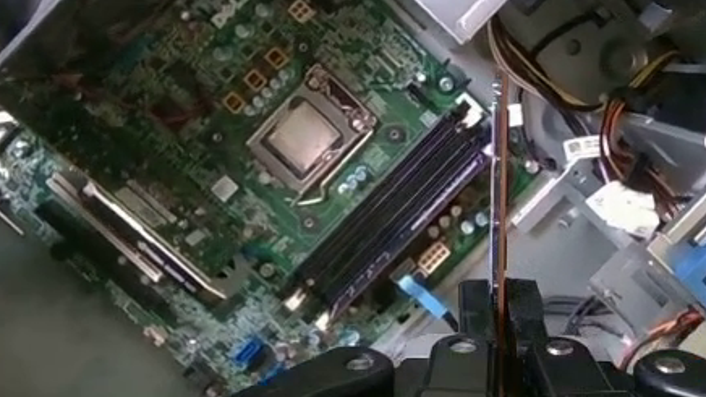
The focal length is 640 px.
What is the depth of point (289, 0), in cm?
37.8
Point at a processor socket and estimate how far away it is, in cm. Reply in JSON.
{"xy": [321, 123], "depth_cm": 38.0}
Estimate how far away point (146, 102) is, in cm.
38.0
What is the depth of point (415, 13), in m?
0.387
